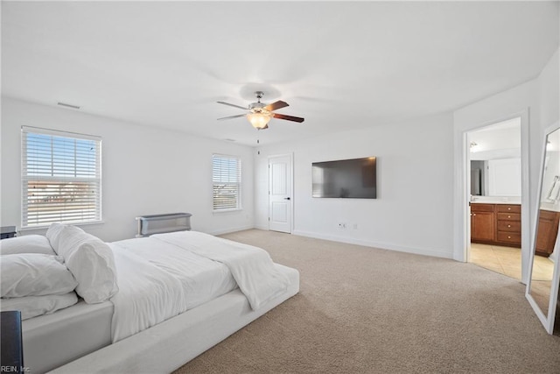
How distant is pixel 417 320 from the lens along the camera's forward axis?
2.17m

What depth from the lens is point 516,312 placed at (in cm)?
230

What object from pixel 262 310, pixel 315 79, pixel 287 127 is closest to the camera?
pixel 262 310

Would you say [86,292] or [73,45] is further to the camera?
[73,45]

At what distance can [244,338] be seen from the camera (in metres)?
1.92

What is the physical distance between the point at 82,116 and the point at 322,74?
13.1 ft

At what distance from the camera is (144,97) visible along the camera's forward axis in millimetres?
3252

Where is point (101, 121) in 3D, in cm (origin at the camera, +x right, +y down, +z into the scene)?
(-313, -115, 411)

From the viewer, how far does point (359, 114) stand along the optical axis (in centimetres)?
407

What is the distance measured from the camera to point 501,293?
2686 millimetres

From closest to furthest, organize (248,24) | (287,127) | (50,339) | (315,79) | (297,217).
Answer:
1. (50,339)
2. (248,24)
3. (315,79)
4. (287,127)
5. (297,217)

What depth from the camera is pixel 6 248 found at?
1.83m

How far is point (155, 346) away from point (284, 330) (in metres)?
1.02

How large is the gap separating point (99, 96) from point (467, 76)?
468cm

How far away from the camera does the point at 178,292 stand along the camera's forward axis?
1.76 meters

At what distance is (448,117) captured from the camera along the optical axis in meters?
3.98

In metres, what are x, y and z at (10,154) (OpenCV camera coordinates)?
(-3.77, -0.45, 3.26)

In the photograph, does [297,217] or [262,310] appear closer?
[262,310]

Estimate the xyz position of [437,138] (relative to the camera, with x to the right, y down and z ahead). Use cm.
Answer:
(277, -84, 409)

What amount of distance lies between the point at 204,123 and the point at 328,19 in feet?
10.8

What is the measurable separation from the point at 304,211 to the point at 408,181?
2.47 m

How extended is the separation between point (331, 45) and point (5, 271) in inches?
109

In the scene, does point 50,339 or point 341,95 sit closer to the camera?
point 50,339
